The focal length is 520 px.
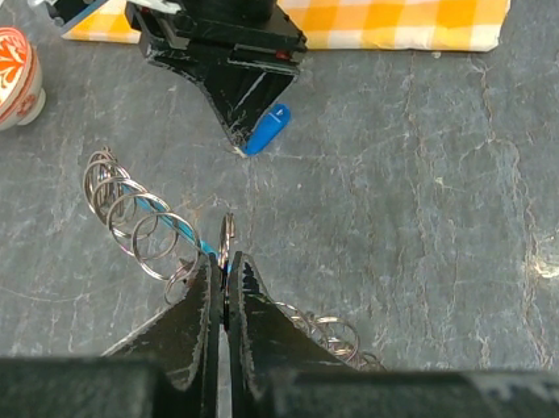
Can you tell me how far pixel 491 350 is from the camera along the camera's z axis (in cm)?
30.2

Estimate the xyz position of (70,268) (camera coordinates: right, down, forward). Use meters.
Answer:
(-0.181, 0.052, 0.433)

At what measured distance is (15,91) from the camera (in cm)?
45.5

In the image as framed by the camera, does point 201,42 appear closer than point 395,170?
Yes

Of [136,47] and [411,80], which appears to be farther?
[136,47]

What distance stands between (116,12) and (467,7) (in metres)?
0.334

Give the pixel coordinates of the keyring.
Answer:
[141,213]

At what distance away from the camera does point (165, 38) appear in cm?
27.0

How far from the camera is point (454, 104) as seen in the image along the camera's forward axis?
0.357 meters

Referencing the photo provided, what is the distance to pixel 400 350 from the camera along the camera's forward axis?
0.318 m

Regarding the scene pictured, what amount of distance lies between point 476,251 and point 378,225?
2.43 inches

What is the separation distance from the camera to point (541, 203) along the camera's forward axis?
1.043ft

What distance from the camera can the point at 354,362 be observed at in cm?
32.4

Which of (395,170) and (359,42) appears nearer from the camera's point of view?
(395,170)

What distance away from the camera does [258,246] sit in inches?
14.80

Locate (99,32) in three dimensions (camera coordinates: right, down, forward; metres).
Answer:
(-0.183, -0.179, 0.505)

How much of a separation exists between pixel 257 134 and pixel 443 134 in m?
0.135

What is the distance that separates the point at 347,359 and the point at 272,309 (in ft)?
0.779
